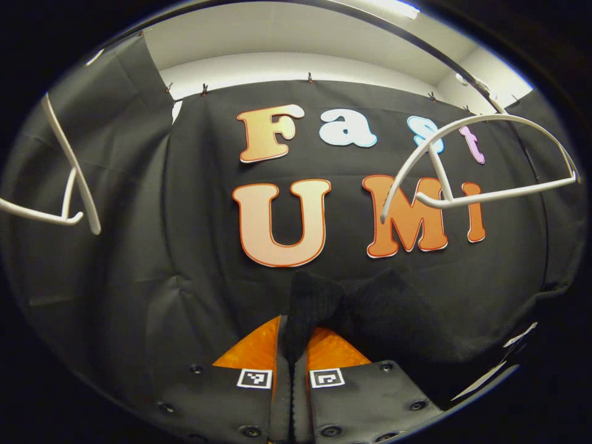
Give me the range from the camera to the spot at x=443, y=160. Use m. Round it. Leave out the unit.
0.61
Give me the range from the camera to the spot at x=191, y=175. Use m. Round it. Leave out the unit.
0.67
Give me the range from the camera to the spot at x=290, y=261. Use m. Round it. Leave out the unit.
0.59
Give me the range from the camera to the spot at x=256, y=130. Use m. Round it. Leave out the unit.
0.70
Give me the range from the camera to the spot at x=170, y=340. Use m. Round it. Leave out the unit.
0.44
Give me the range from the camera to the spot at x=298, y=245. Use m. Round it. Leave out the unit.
0.59
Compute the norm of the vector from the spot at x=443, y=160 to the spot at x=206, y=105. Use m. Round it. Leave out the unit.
1.12
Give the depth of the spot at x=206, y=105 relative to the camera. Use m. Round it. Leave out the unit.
0.74
